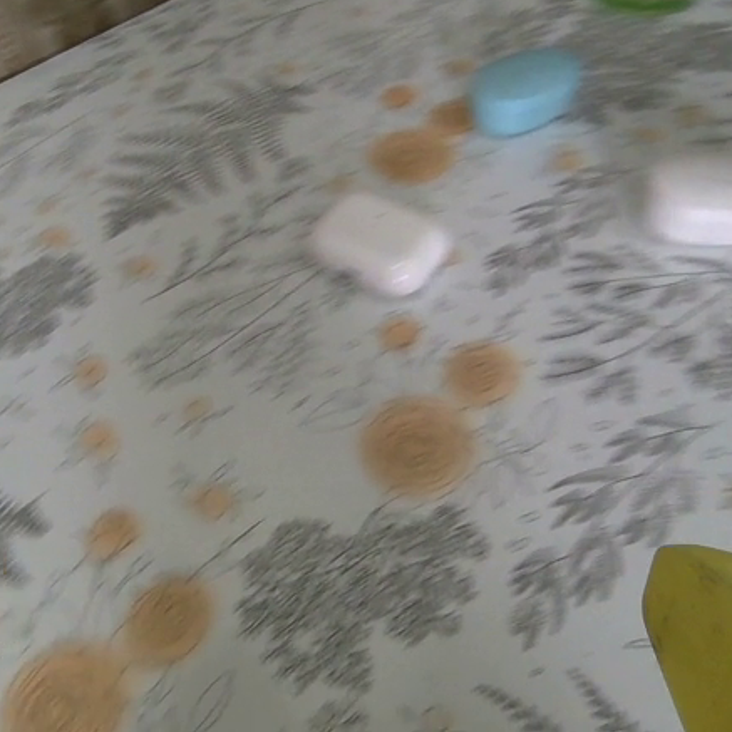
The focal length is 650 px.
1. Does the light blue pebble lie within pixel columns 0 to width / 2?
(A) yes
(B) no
(B) no
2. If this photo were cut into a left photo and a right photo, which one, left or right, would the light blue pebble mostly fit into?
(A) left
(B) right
(B) right
